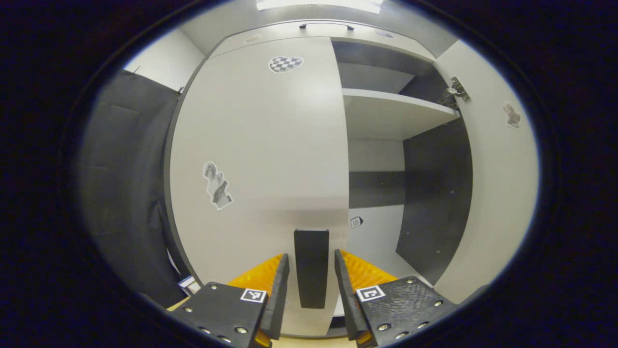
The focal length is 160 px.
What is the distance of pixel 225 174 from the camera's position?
17.0 centimetres

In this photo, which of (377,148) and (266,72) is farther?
(377,148)

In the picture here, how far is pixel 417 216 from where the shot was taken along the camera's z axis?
32.9 cm

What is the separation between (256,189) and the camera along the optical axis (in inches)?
6.65

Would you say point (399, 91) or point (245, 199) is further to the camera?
point (399, 91)

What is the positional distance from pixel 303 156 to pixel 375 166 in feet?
1.00

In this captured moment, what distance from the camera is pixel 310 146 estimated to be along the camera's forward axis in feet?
0.55

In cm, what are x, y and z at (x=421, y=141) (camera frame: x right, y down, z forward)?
(28.9, -9.8, 30.4)

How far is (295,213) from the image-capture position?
165 mm

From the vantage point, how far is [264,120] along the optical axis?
0.17 metres

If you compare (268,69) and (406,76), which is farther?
(406,76)

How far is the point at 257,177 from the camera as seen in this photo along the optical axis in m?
0.17

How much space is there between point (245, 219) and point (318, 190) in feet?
0.32

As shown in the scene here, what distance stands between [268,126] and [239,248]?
0.595 feet

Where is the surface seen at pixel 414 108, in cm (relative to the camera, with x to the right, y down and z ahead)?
(19.1, -13.6, 20.0)

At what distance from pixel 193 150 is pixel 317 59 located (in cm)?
23.2

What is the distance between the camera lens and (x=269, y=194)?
16.7 centimetres

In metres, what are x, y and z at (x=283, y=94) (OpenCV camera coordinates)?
(-0.030, -0.116, 0.169)

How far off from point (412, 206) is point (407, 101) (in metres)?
0.32

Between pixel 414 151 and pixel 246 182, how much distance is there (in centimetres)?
40.7

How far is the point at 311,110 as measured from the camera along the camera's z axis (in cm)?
16.7
